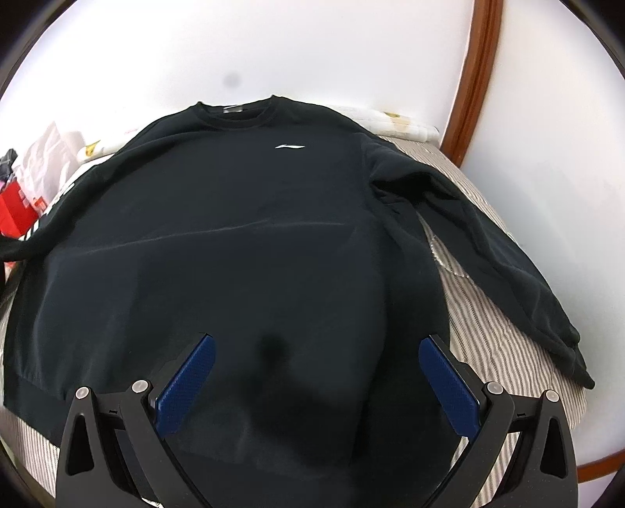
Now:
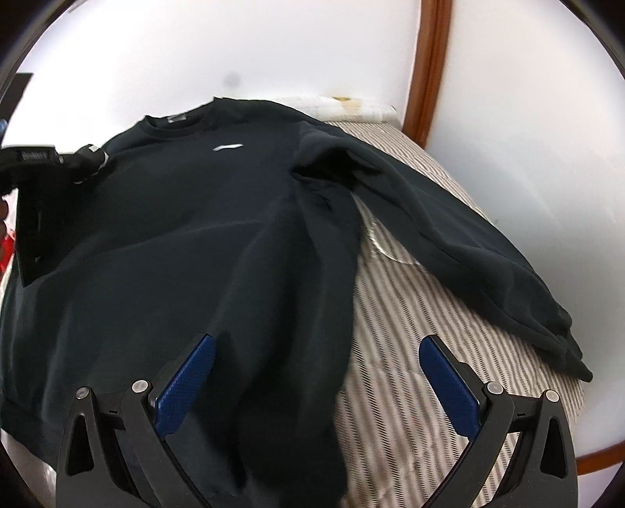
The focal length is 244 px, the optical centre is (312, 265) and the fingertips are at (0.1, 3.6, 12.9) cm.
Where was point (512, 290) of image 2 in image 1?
[538, 305]
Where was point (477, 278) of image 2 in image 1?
[515, 293]
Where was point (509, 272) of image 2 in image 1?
[537, 289]
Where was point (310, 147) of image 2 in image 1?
[394, 165]
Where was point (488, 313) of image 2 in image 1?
[519, 322]
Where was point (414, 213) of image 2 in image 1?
[476, 235]
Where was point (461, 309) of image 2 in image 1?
[500, 317]
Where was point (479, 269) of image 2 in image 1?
[518, 285]
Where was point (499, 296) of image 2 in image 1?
[529, 309]
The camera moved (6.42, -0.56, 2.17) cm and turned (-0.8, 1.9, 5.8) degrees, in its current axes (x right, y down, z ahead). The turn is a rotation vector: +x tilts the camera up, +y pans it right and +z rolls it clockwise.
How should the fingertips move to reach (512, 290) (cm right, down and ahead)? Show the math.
Match in image 1: (538, 305)
Lens distortion: too large to triangulate
Depth by eye ~ 15.6 cm
Right of the camera ~ 17.3 cm
Down from the camera ~ 2.2 cm
From the fingertips = (right, down, depth) - fingertips = (17.3, 2.2, 15.6) - (0.1, 3.6, 12.9) = (17.2, -1.4, 2.7) cm
Between the fingers? no
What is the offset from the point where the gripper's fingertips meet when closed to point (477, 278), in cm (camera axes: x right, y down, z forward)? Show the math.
Match in image 1: (515, 293)
Lens distortion: too large to triangulate
Depth by eye ~ 16.3 cm
Right of the camera ~ 13.2 cm
Down from the camera ~ 1.1 cm
From the fingertips = (right, down, depth) - fingertips = (13.2, 1.1, 16.3) - (0.1, 3.6, 12.9) = (13.1, -2.5, 3.4) cm
Between the fingers? no
